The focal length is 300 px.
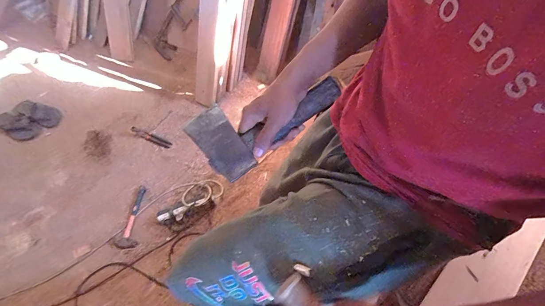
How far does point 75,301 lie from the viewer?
1.119 m

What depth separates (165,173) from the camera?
1.413 meters

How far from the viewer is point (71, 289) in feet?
3.757

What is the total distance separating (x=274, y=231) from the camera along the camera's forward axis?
418 millimetres

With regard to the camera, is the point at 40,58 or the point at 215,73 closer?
the point at 215,73

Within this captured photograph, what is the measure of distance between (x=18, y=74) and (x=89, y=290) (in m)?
1.579

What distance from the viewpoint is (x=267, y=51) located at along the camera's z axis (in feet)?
5.574

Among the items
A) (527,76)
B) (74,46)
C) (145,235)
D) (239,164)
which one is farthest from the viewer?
(74,46)

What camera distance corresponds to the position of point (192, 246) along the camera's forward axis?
4.022 ft

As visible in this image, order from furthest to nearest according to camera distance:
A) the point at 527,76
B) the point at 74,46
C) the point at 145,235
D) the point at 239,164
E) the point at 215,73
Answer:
the point at 74,46 > the point at 215,73 > the point at 145,235 > the point at 239,164 > the point at 527,76

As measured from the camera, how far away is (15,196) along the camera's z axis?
1.355 metres

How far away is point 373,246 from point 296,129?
7.92 inches

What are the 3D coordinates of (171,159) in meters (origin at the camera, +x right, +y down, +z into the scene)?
(-0.496, 0.032, 1.460)

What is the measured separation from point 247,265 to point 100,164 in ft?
4.330

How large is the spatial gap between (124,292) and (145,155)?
612 mm

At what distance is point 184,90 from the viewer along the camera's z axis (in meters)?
1.716

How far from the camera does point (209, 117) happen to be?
456mm

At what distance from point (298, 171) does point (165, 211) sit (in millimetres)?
891

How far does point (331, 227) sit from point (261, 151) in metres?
0.148

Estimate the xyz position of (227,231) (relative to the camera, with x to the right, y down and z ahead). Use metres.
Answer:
(-0.192, 0.335, 1.267)

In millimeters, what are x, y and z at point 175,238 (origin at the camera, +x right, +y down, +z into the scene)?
(-403, 355, 1231)

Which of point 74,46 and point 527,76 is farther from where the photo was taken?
point 74,46

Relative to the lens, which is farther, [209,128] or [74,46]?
[74,46]
